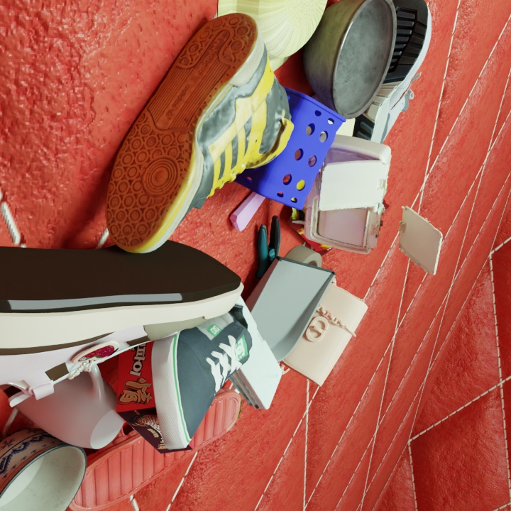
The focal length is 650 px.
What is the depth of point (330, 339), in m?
1.06
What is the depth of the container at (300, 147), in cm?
72.7
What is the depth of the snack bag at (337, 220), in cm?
97.9
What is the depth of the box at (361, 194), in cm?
77.9
